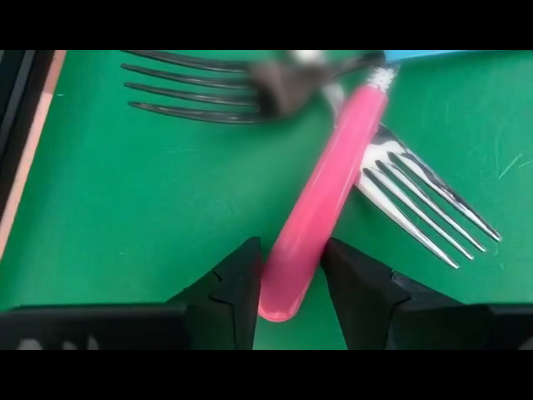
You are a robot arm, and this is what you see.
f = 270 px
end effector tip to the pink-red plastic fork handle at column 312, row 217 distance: 25 millimeters
